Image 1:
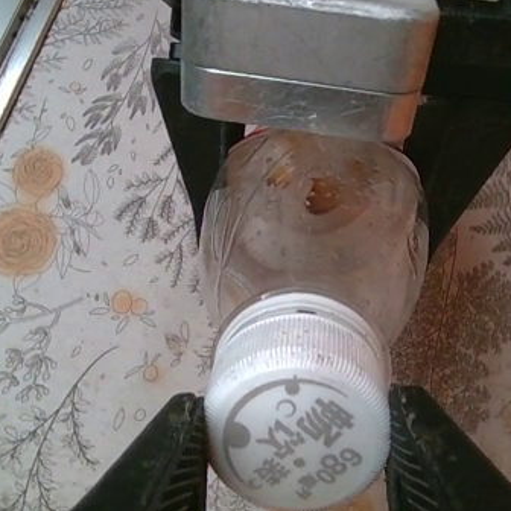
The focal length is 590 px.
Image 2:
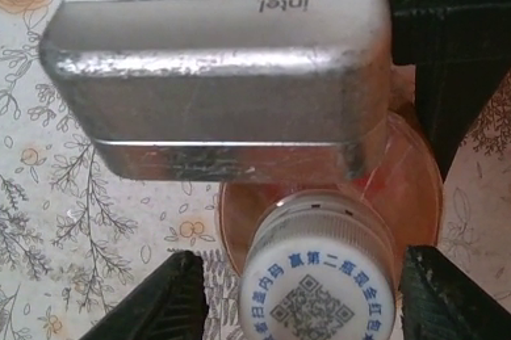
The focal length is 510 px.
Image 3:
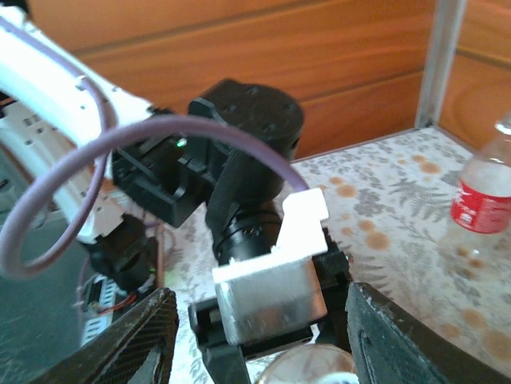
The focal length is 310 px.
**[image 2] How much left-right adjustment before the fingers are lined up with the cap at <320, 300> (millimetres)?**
3 right

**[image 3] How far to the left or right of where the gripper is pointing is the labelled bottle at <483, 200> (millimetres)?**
272 right

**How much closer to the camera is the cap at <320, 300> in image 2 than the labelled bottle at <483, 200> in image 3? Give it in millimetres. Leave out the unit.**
283

